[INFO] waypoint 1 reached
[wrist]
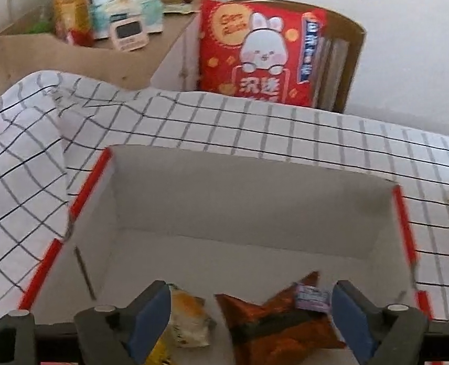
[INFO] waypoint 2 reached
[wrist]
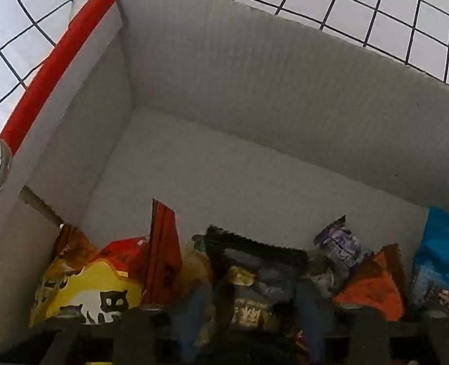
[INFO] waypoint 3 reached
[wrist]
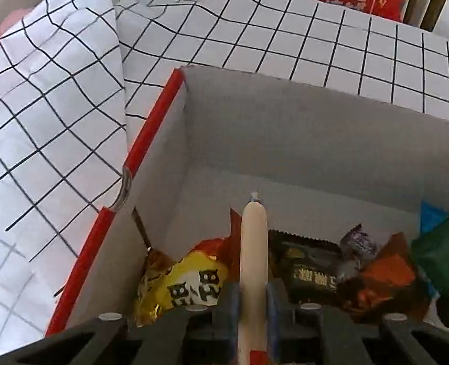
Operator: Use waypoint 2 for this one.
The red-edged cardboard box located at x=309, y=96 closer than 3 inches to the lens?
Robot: no
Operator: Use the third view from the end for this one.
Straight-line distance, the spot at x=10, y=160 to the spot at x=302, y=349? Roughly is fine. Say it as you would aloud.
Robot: seventeen inches
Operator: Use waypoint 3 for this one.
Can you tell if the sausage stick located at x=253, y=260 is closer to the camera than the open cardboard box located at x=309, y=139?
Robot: yes
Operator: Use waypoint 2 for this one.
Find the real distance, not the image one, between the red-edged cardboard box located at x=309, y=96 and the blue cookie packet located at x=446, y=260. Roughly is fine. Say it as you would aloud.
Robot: five inches
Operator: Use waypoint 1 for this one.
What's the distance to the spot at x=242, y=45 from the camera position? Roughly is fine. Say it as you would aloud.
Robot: forty-one inches
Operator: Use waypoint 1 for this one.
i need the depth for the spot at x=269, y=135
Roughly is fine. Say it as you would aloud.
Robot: twenty-three inches
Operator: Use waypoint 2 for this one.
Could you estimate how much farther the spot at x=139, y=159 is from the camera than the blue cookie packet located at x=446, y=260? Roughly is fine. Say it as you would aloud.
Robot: two inches
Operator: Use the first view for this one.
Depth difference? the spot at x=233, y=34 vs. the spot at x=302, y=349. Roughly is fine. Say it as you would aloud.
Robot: twenty-nine inches
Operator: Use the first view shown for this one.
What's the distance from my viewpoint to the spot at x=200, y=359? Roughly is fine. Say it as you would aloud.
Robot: twelve inches
